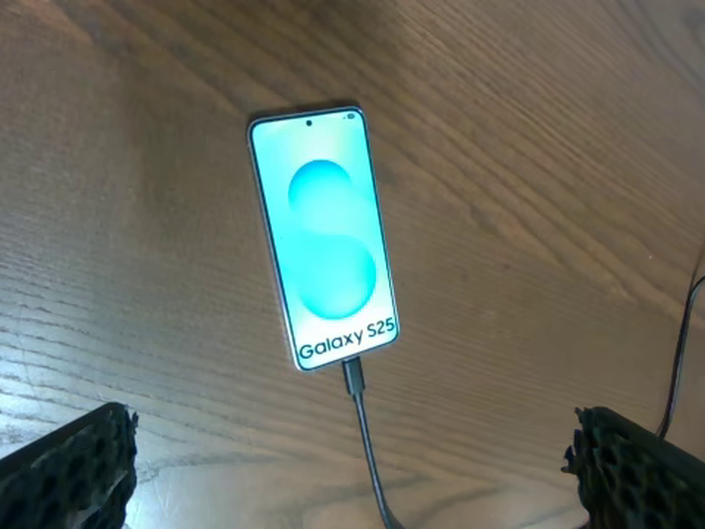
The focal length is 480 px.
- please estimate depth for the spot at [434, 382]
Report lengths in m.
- 0.332 m
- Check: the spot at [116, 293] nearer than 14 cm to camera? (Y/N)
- N
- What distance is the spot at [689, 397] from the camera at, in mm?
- 473 mm
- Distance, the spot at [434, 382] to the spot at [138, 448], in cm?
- 18.9 cm
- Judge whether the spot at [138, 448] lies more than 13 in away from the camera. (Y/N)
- N
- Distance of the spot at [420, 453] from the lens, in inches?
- 13.1 in
